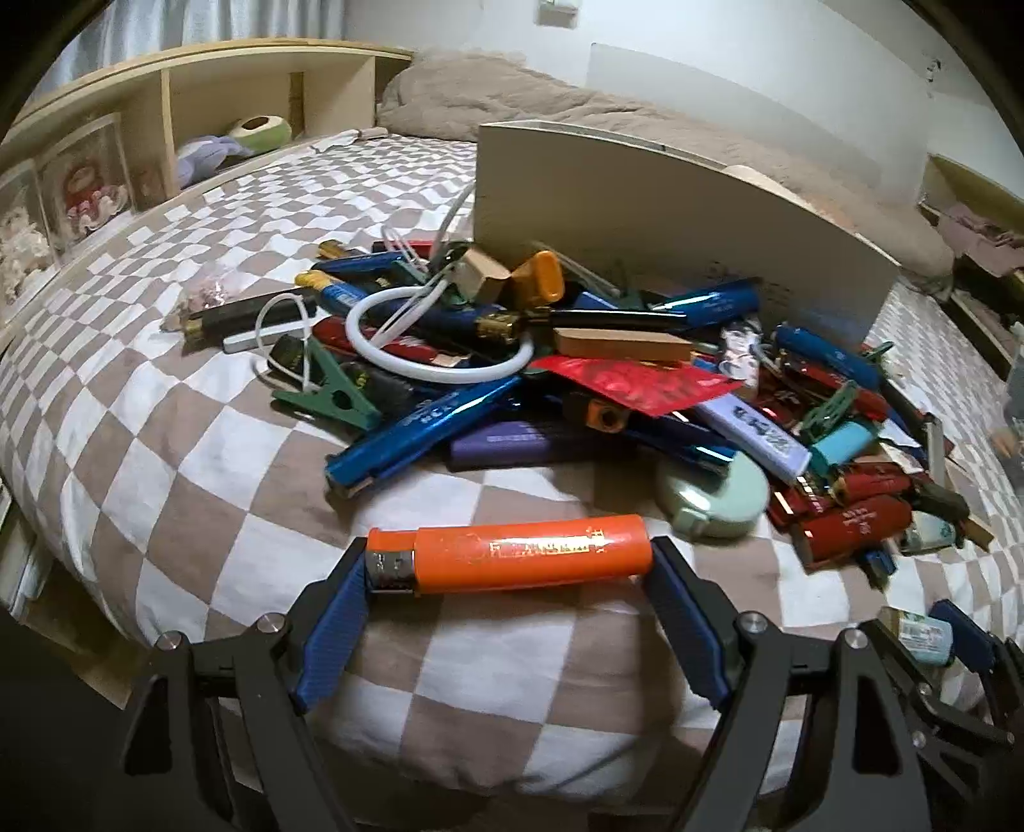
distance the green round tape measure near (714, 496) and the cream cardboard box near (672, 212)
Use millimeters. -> About 166 mm.
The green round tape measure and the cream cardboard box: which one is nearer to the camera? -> The green round tape measure.
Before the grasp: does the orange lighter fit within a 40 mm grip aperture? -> Yes.
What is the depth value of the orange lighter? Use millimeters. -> About 103 mm.
